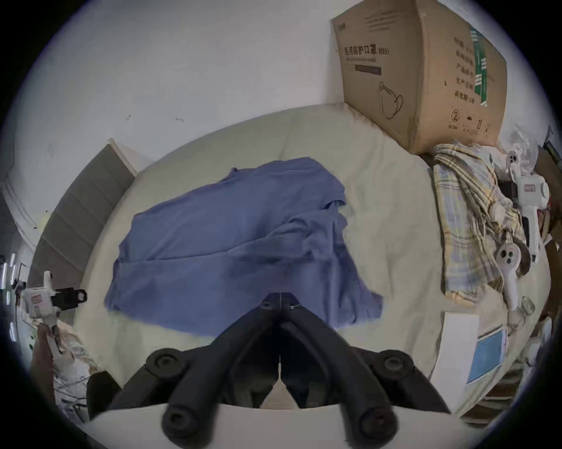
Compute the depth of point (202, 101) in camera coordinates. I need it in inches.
26.2

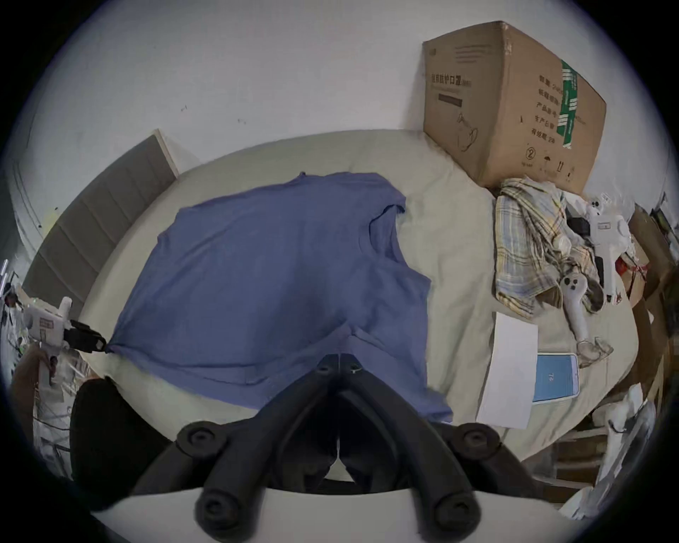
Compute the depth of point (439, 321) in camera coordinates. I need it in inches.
9.4

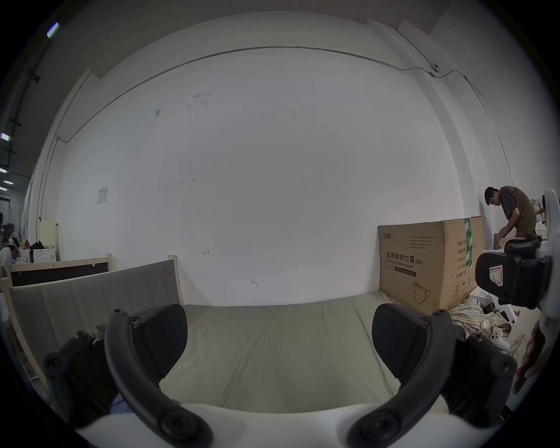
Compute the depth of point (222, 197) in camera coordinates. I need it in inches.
43.5

